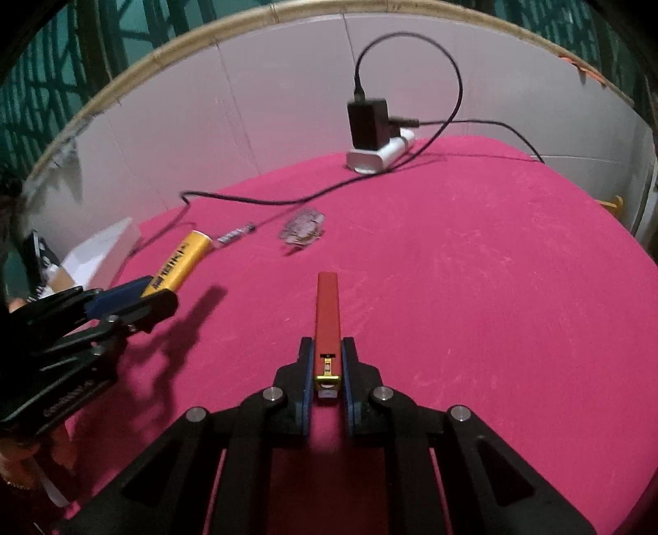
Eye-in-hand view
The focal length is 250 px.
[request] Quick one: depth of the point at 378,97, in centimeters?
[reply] 33.1 cm
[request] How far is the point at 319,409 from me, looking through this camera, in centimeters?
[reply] 12.7 cm
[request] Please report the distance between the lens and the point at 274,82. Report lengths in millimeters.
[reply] 297 mm
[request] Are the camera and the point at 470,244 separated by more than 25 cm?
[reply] no
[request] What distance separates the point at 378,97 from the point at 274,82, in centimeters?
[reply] 16.9 cm
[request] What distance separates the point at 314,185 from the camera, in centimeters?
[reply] 31.5 cm
